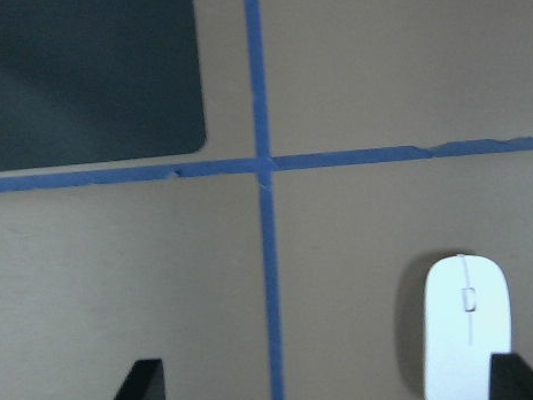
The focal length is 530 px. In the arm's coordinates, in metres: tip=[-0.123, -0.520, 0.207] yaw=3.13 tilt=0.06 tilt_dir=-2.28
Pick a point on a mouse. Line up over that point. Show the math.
Mouse: pixel (466, 290)
Where the gripper would land: (290, 240)
Error right in the picture ≈ 0.120 m
Error up in the picture ≈ -0.038 m
Picture right, in the arm's axes = (cos(yaw), sin(yaw)) = (cos(3.13), sin(3.13)) = (-1.000, 0.012)
Picture up, in the arm's axes = (-sin(yaw), cos(yaw)) = (-0.012, -1.000)
Move = error right × picture right + error up × picture up = 0.120 × (-1.000, 0.012) + (-0.038) × (-0.012, -1.000) = (-0.120, 0.039) m
Target = tip + move = (-0.123, -0.520) + (-0.120, 0.039) = (-0.243, -0.481) m
Distance to move = √((-0.120)² + 0.039²) = 0.126 m
Already lined up (within 0.02 m)? 0.126 ≥ 0.02, so no
